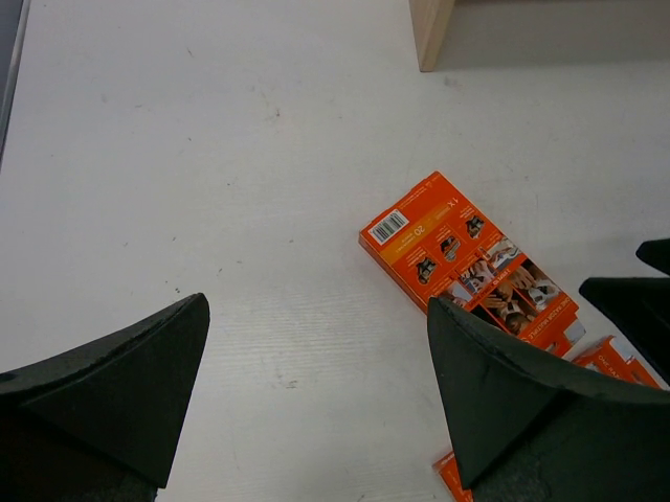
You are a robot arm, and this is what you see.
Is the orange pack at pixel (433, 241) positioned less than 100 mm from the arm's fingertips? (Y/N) N
